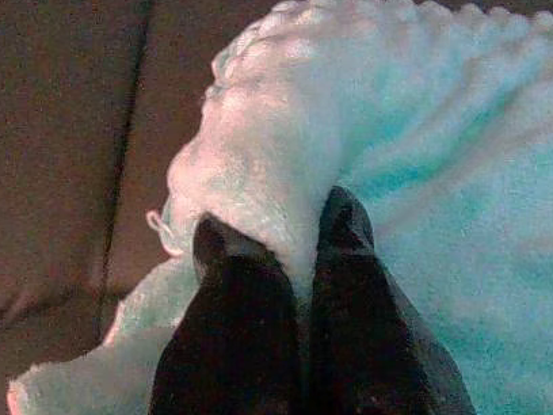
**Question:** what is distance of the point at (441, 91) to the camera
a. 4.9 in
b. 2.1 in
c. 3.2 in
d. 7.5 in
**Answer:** a.

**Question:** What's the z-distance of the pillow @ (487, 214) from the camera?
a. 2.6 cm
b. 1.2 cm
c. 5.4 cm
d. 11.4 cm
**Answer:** d.

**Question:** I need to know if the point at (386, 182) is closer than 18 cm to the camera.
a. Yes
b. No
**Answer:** a.

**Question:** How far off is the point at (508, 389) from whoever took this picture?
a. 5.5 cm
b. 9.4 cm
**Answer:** b.

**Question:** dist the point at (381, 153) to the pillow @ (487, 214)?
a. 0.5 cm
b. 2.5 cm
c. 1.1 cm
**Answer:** b.

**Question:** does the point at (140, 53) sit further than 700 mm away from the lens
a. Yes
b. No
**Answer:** b.

